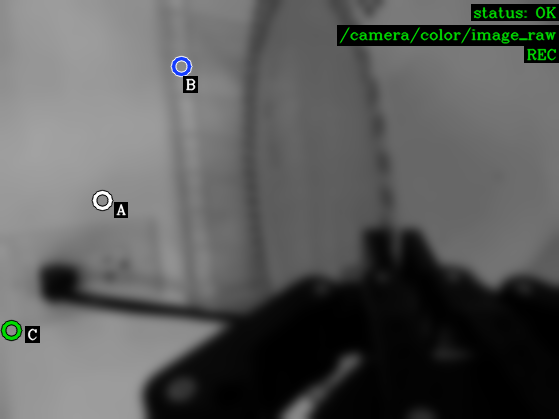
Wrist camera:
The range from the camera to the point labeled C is 34.8 cm.
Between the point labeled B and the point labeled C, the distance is 25.5 cm.
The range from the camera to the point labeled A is 37.0 cm.
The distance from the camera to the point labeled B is 38.9 cm.
